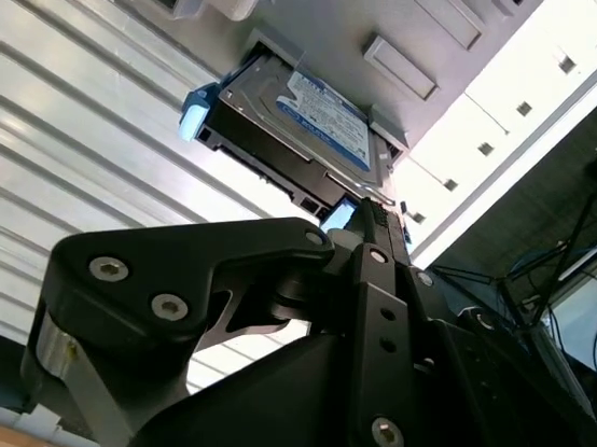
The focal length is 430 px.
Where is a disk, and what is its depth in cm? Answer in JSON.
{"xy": [313, 120], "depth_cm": 22.1}
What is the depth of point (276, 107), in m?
0.200
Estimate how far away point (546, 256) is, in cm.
128.5
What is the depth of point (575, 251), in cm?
111.7
